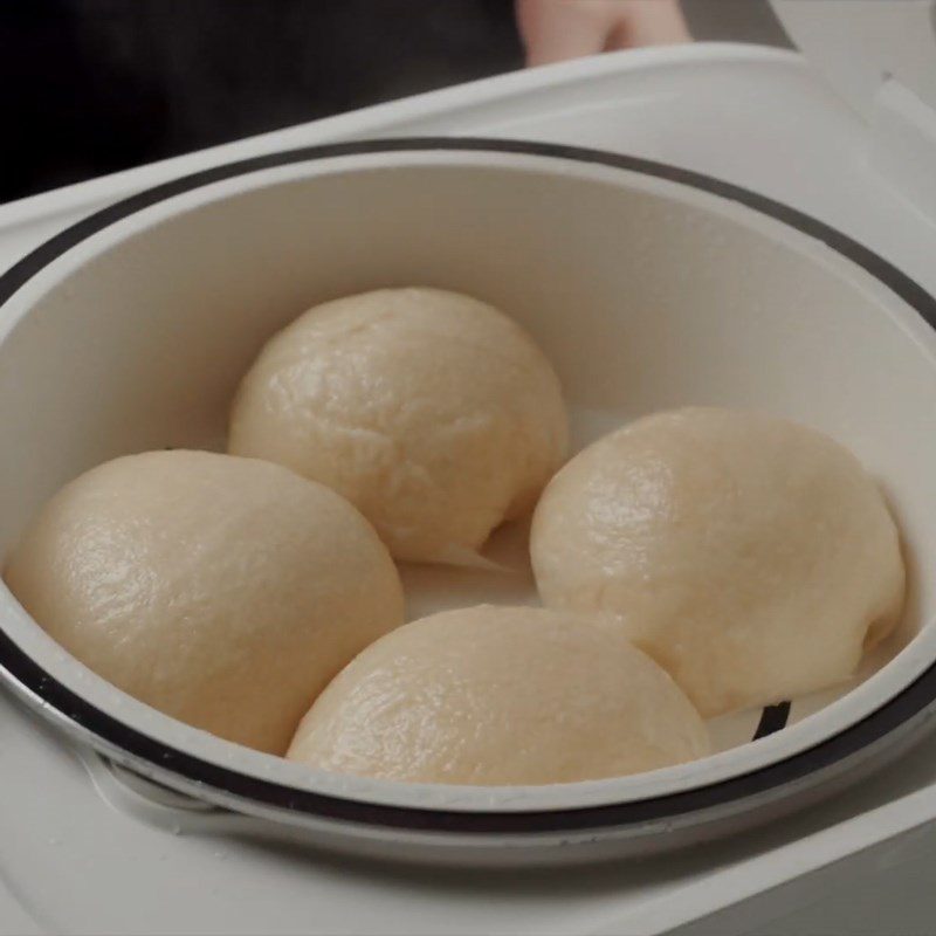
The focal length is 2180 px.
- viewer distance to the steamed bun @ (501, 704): 45.3cm
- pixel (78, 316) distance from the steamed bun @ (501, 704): 17.4cm
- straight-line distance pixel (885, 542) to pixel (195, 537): 16.4cm
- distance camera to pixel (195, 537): 49.6cm
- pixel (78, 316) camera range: 55.9cm
